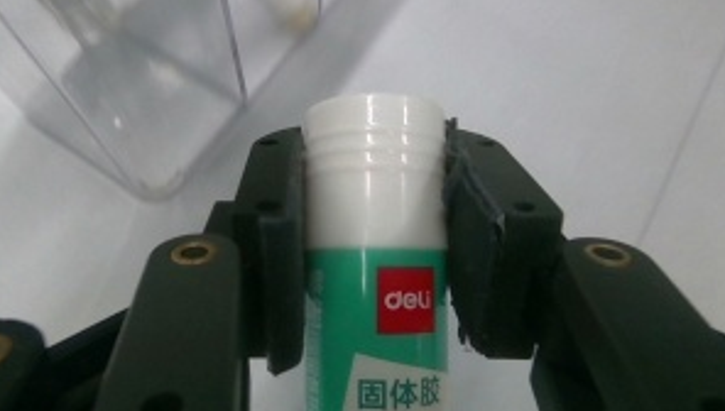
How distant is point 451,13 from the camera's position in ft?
0.624

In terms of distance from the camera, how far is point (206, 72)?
0.461ft

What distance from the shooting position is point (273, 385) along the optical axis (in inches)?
5.33

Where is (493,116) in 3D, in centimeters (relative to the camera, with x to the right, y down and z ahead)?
(4.2, -2.9, 17.4)

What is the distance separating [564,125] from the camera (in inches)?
6.87

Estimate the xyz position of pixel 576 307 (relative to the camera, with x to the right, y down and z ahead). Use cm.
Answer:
(2.8, 1.3, 7.1)

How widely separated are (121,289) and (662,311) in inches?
5.10

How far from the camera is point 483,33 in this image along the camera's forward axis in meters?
0.188

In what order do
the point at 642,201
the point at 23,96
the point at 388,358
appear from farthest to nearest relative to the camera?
the point at 642,201 → the point at 23,96 → the point at 388,358

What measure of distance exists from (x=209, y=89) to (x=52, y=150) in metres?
0.056

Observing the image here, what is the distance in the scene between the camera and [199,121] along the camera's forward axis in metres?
0.154

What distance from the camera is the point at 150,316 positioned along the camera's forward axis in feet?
0.206

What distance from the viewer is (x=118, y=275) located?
0.145 meters

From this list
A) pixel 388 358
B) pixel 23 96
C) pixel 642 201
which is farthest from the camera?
pixel 642 201

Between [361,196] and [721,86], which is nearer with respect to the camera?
[361,196]

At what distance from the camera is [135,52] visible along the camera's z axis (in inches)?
4.36

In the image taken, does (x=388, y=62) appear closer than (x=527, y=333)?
No

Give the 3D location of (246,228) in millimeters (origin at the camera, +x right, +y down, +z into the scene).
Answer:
(-17, 3, 78)

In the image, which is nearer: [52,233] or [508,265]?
[508,265]

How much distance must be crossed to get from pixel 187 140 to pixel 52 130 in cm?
4.1

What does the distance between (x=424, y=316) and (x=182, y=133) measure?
0.100 metres

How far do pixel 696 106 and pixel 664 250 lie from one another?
0.181 ft

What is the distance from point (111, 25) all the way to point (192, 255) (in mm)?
53
